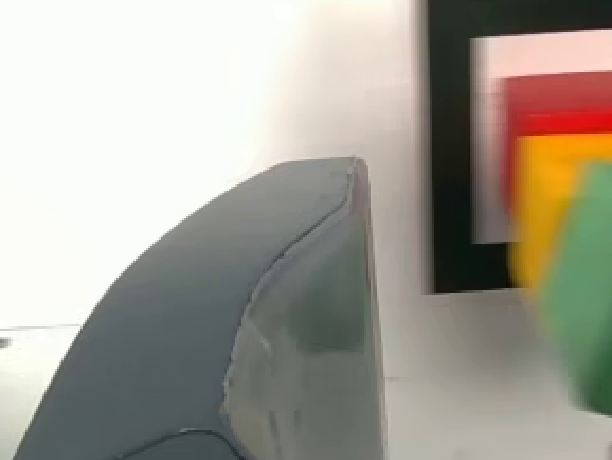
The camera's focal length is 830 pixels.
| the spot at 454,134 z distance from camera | 262mm. |
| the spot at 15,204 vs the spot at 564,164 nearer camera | The spot at 564,164. |
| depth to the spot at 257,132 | 264mm. |
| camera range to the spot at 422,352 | 296mm. |
